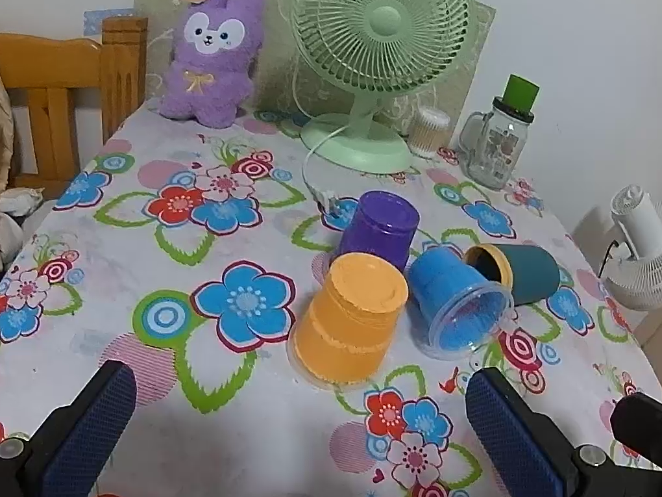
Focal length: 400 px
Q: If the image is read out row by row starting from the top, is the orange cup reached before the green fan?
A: no
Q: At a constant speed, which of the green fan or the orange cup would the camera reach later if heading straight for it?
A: the green fan
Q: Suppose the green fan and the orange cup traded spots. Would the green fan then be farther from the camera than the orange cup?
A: no
